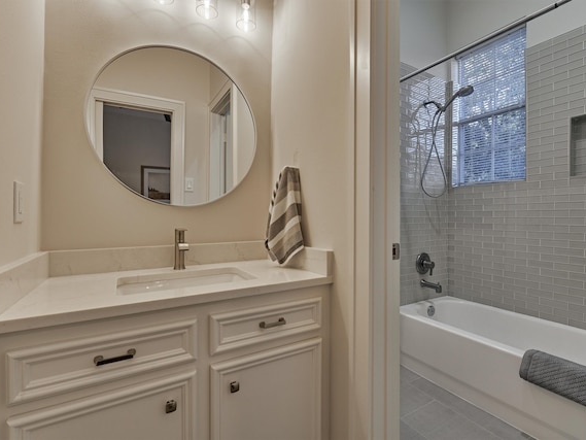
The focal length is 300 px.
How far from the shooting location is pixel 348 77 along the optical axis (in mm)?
1150

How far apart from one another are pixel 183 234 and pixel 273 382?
0.77 metres

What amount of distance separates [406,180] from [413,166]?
14 cm

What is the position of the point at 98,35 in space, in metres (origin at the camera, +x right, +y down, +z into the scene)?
(-0.88, -0.84, 1.37)

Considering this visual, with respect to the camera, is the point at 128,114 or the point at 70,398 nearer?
the point at 70,398

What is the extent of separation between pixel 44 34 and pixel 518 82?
9.33 feet

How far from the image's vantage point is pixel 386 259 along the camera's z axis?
1062 millimetres

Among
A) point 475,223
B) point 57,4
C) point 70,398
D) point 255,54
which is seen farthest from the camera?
point 475,223

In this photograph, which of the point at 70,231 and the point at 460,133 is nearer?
the point at 70,231

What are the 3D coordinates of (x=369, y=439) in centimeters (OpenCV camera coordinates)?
(27, 78, 104)

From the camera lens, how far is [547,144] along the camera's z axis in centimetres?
199

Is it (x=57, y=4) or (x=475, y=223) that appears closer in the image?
(x=57, y=4)

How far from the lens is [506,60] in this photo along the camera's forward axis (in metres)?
2.19

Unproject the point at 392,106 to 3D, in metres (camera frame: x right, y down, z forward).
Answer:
(0.36, -0.41, 1.05)

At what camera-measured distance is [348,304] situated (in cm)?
114

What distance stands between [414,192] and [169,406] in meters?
2.14

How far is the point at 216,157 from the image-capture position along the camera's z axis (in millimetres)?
1634

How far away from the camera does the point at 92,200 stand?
1.36m

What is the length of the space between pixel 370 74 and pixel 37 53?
1.28 m

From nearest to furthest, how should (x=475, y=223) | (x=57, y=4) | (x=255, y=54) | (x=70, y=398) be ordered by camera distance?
(x=70, y=398)
(x=57, y=4)
(x=255, y=54)
(x=475, y=223)

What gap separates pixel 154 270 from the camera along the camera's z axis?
1.40 metres

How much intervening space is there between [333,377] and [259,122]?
1.39 metres

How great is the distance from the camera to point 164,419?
92cm
